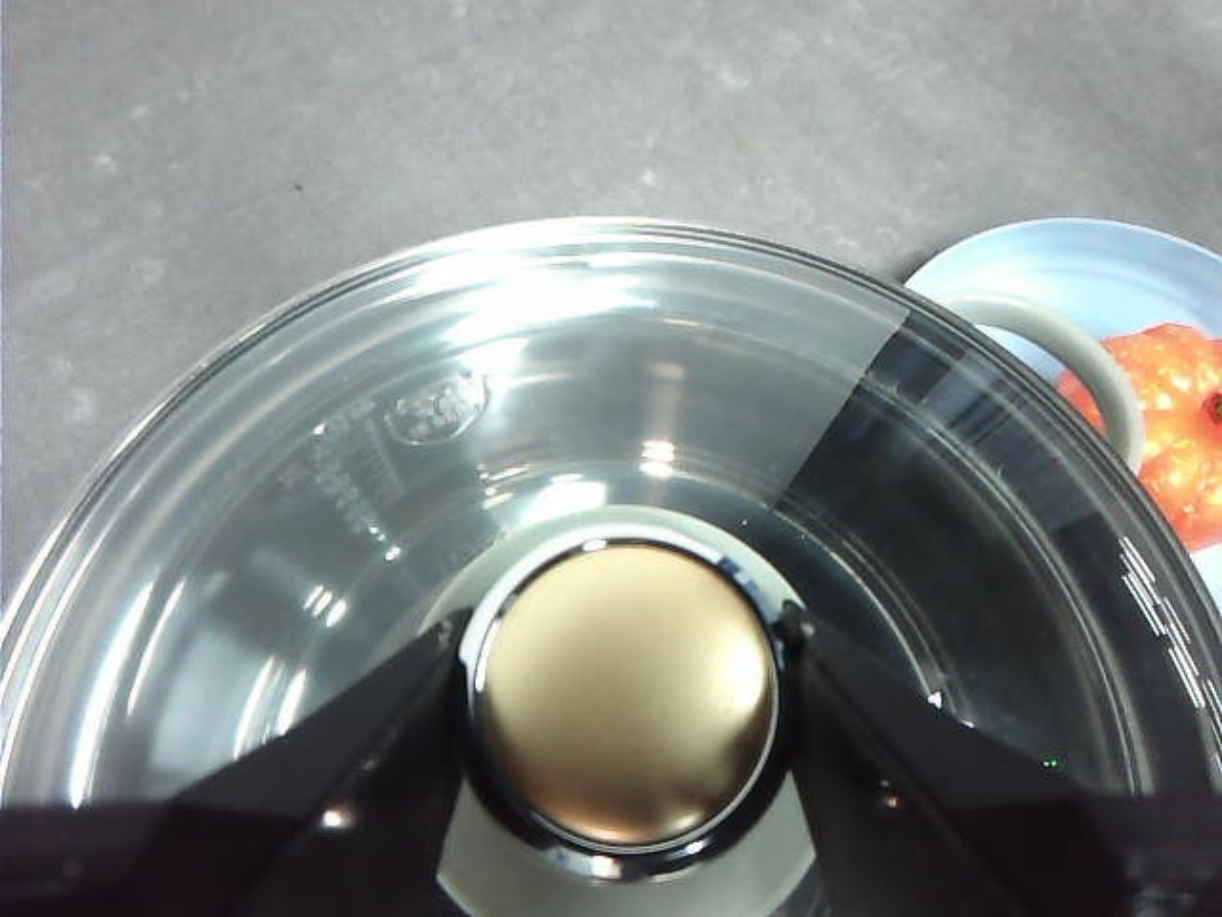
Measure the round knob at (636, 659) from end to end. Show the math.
Physical size ≈ 3.8 cm
Edge pixels: (601, 842), (658, 546)
Size in the image = √((658 − 601)² + (842 − 546)²) = 301 px
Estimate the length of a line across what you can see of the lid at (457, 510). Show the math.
Physical size ≈ 22.9 cm
Edge pixels: (72, 514), (1149, 503)
Size in the image = √((1149 − 72)² + (514 − 503)²) = 1077 px
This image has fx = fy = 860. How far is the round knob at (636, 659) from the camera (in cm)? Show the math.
Distance from the camera = focal length × physical size ÷ size in the image = 860 × 3.8 ÷ 301 = 10.9 cm
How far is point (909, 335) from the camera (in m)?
0.208
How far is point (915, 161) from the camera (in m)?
0.404
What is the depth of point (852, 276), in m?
0.211
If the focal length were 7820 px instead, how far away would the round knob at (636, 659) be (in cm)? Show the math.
Distance from the camera = focal length × physical size ÷ size in the image = 7820 × 3.8 ÷ 301 = 98.7 cm
